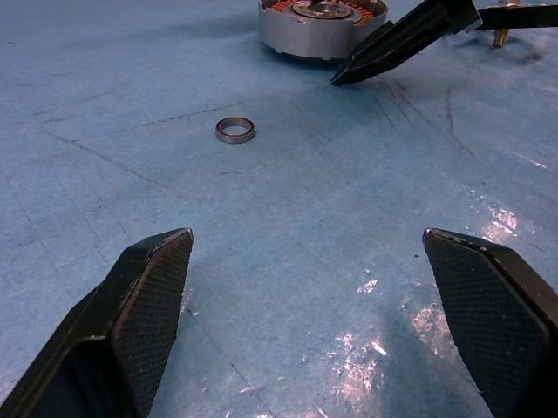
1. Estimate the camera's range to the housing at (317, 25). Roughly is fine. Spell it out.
twenty-two centimetres
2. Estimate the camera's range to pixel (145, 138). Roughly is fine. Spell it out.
seventeen centimetres
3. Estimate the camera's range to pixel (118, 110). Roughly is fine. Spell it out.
eighteen centimetres
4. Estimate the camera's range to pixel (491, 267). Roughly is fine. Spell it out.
seven centimetres
